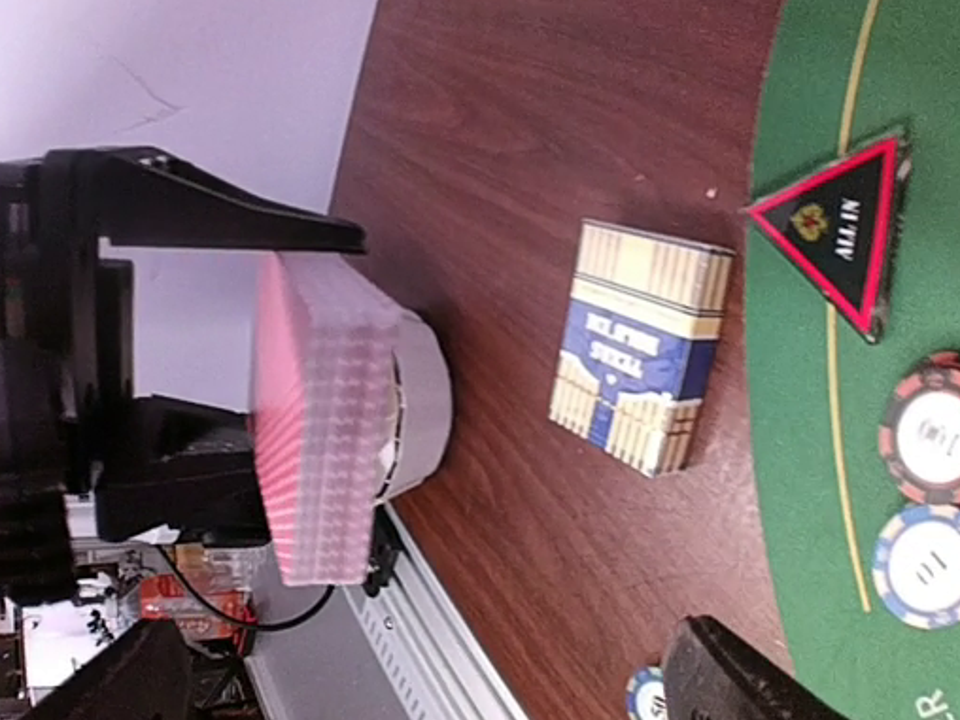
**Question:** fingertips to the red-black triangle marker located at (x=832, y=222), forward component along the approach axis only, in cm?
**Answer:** 11 cm

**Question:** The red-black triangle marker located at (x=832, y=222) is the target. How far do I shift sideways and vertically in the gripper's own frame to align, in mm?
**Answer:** Right: 130 mm; up: 47 mm

